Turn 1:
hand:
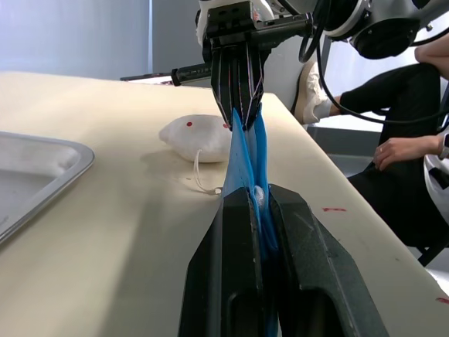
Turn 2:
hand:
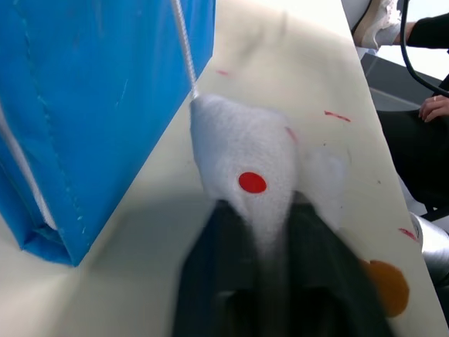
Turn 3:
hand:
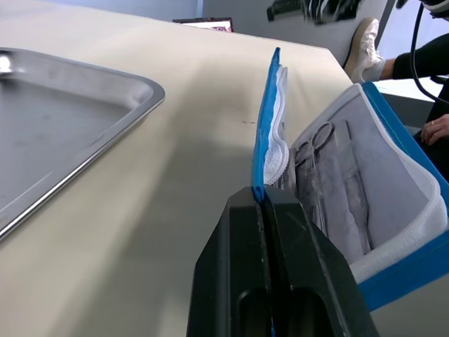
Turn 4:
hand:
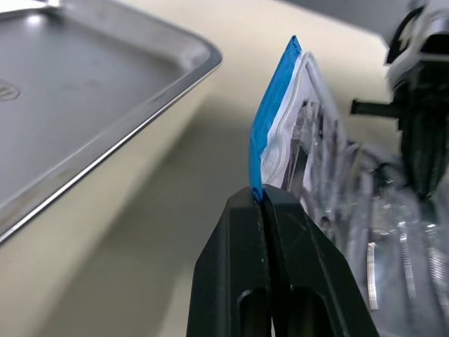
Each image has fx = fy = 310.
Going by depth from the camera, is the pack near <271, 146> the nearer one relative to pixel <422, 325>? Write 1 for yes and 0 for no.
1
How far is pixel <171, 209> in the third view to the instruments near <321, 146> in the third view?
It comes to 10.2cm.
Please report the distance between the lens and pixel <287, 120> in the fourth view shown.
Somewhere near 13.5cm.
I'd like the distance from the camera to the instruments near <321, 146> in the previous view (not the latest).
The depth is 19.2cm.
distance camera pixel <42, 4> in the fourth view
Around 29.4cm.
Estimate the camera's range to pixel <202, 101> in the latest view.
Looks like 24.2cm.
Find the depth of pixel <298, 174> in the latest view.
14.8cm.
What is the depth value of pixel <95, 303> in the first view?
Depth: 15.3cm.
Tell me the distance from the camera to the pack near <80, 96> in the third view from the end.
I'd say 7.6cm.
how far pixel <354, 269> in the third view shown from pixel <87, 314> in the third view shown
Roughly 11.1cm in a straight line.
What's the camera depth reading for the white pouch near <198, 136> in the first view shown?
It's roughly 29.2cm from the lens.
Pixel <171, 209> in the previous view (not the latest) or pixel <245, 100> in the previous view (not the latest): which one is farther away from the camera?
Pixel <245, 100> in the previous view (not the latest).
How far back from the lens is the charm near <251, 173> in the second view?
7.9cm from the camera.
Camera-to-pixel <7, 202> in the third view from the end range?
The depth is 8.2cm.
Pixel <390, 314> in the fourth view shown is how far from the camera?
13.5cm.
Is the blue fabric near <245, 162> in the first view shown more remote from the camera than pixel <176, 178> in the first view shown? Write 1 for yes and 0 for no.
0
